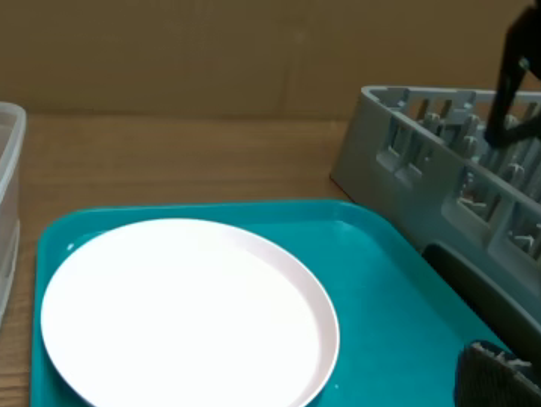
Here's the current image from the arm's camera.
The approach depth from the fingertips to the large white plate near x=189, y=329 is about 17.6 centimeters.
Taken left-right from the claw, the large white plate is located 2.1 centimeters to the left.
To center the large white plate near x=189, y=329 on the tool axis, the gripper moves 2.1 centimeters to the left and 15.2 centimeters down.
